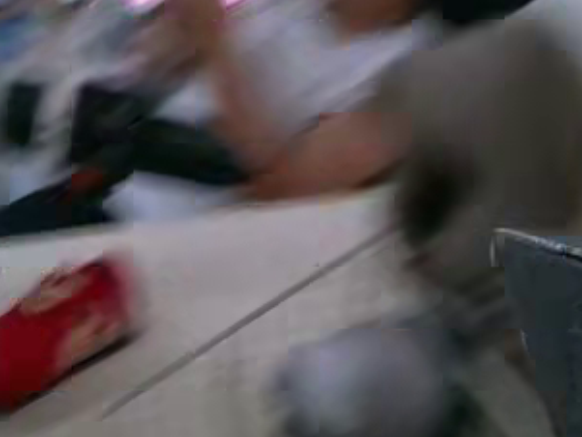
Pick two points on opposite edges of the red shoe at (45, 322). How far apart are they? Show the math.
Physical span ≈ 6.3 cm
Opposite edges: (28, 293), (74, 370)
Apparent span = √((74 - 28)² + (370 - 293)²) = 90 px
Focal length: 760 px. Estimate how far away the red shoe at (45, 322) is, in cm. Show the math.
Depth = focal length × physical span / apparent span = 760 × 6.3 / 90 = 53.2 cm
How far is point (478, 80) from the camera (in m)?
0.25
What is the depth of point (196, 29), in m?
0.84
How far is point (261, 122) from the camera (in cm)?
86.7
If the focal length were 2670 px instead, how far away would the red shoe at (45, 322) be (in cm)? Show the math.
Depth = focal length × physical span / apparent span = 2670 × 6.3 / 90 = 186.9 cm
